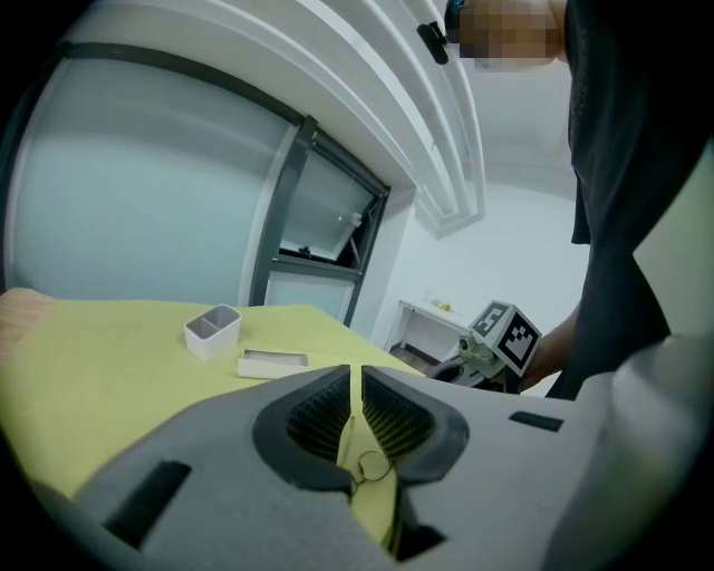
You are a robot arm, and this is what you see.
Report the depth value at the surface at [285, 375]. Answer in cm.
32.3 centimetres
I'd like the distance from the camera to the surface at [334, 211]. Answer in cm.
133.6 centimetres
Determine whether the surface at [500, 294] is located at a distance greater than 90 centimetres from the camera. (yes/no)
yes
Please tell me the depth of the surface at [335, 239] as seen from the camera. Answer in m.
1.514 metres
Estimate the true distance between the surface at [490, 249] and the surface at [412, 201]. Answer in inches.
47.0 inches
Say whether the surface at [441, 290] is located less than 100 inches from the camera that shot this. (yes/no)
yes
